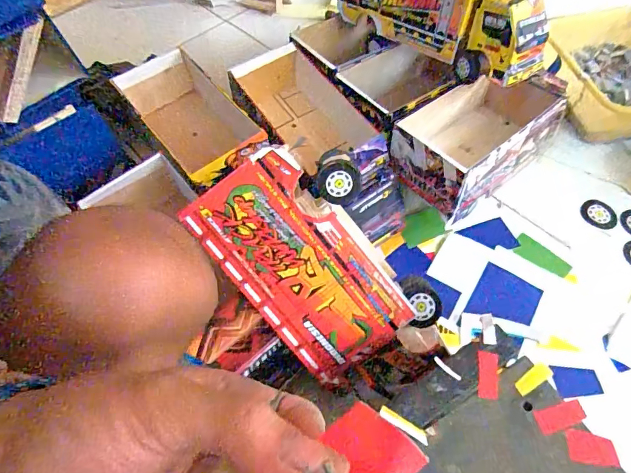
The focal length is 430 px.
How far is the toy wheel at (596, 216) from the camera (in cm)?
71.8
